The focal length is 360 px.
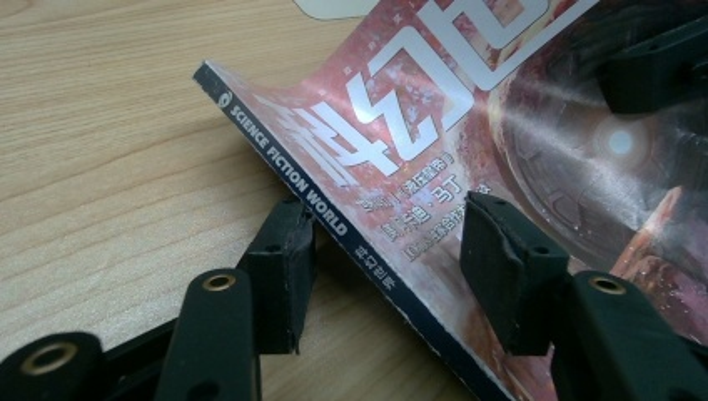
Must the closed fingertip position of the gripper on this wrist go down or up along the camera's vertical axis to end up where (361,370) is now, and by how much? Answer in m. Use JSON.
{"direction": "down", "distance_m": 0.038}

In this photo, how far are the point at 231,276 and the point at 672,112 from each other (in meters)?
0.155

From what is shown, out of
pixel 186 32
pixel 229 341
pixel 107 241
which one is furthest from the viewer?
pixel 186 32

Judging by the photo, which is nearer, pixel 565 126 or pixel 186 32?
pixel 565 126

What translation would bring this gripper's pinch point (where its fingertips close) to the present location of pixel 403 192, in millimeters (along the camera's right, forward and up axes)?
(4, -7, 9)

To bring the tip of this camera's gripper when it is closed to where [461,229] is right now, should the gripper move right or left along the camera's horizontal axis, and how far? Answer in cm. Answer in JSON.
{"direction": "right", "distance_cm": 2.1}

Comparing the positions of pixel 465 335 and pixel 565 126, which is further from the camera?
pixel 565 126

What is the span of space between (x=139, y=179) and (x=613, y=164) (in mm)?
161

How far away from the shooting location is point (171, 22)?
0.160 m

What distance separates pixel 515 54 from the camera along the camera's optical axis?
13.3cm

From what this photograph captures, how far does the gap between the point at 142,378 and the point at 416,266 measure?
58 millimetres

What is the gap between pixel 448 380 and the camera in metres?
0.097

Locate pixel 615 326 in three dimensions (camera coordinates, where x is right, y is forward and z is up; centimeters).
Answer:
(3.9, 5.3, -1.9)

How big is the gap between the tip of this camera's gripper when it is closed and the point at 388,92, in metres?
0.056

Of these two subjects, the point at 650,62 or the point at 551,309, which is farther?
the point at 650,62

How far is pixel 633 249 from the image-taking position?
0.366 feet

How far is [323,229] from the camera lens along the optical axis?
104 mm

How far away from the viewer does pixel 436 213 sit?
10.5 centimetres

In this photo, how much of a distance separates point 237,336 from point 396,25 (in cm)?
12.7

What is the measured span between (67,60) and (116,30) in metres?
0.025

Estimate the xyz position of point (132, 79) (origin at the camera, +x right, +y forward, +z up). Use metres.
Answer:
(-0.083, 0.135, 0.046)

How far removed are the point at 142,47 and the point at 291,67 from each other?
6.0 centimetres

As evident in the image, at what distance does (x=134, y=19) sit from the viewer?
0.156m

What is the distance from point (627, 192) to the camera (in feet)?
0.398

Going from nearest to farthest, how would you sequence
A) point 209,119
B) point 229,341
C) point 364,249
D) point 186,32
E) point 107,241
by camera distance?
point 229,341, point 364,249, point 107,241, point 209,119, point 186,32

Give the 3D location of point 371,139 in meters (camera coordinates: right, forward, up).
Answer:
(0.007, 0.134, 0.023)

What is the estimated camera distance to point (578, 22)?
0.125m
